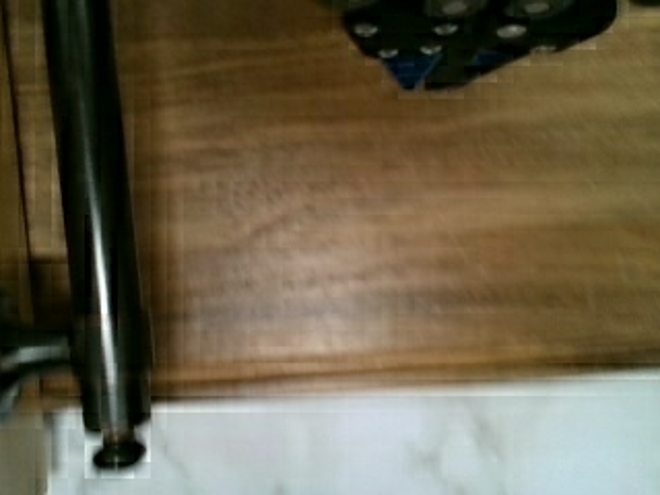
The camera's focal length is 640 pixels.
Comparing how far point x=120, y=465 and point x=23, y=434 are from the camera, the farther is point x=23, y=434.
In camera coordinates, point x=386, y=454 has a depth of 291 mm.
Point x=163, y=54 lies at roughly 269 mm from the camera.
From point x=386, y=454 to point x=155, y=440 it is 105 mm.
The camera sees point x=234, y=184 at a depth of 272 mm.
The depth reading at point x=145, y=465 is 286 mm.
